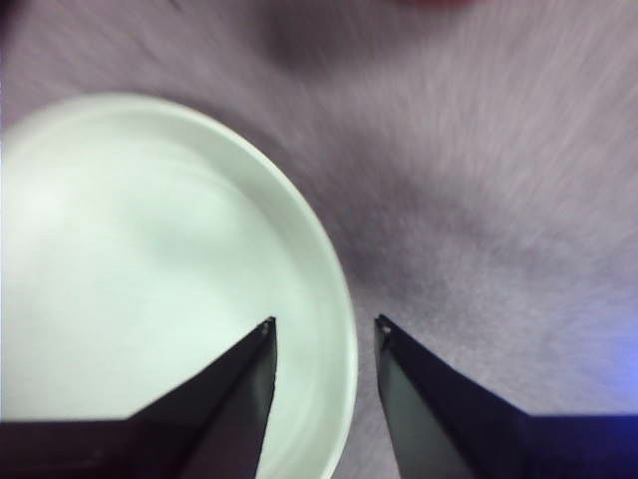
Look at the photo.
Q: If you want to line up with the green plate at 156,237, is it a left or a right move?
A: Looks like left.
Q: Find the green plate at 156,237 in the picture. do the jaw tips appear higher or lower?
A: In the picture, the jaw tips appear lower than the green plate at 156,237.
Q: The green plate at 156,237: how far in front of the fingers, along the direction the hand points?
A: About 9.8 centimeters, forward only.
